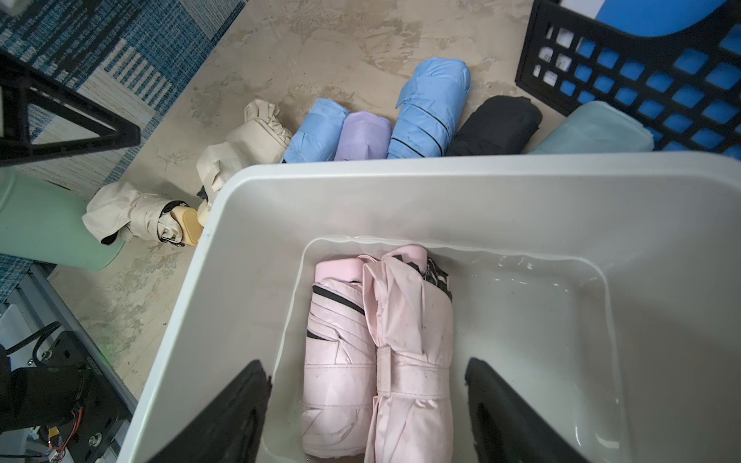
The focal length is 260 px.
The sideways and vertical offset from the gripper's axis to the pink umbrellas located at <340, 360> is 0.9 inches to the left and 4.2 inches down.
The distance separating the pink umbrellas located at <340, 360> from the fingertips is 5.6 inches.
